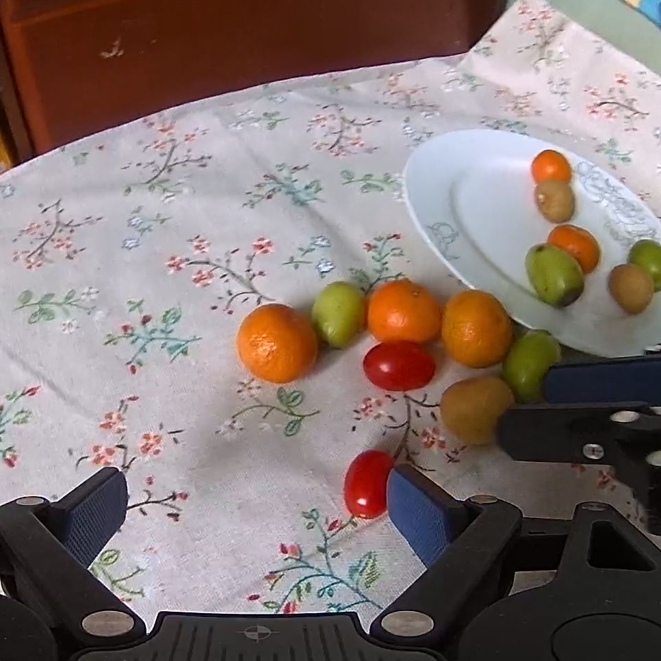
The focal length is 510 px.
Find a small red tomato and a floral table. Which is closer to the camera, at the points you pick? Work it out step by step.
Small red tomato: at (368, 483), depth: about 17.1 cm
Floral table: at (40, 317), depth: about 23.5 cm
Comparison: 17.1 < 23.5
Closer to the camera: small red tomato
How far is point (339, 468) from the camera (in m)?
0.191
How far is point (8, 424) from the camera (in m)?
0.200
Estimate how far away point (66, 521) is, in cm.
10.0
